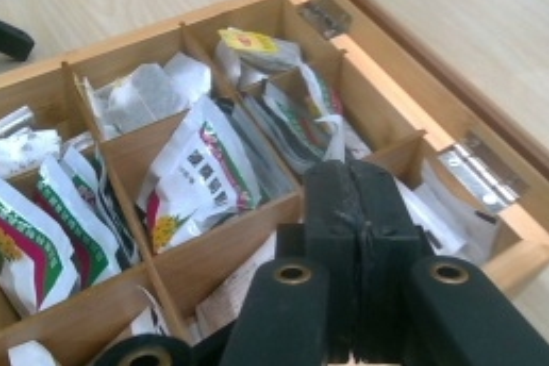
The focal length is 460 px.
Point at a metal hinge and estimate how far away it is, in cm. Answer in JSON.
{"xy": [469, 160], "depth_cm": 21.8}
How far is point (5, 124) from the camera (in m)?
0.24
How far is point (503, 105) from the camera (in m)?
0.21
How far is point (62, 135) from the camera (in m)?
0.28
